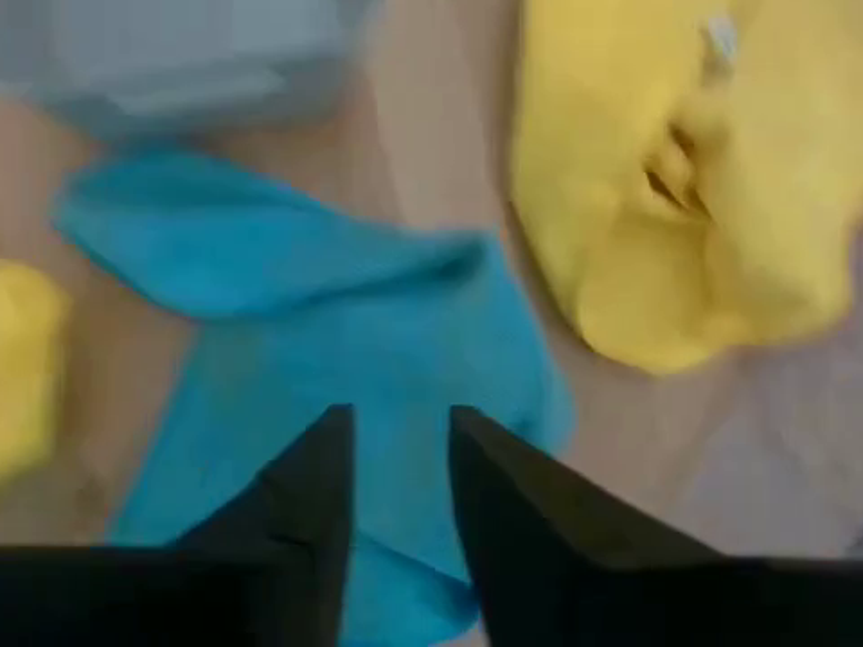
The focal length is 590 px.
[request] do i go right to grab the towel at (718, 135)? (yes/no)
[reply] Yes.
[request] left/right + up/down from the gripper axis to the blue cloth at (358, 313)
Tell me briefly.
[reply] Go 9 millimeters to the left and 28 millimeters down.
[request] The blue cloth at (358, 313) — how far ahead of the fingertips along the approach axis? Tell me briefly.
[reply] Looks like 144 millimeters.
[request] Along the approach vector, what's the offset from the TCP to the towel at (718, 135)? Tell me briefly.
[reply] That'd be 134 millimeters.
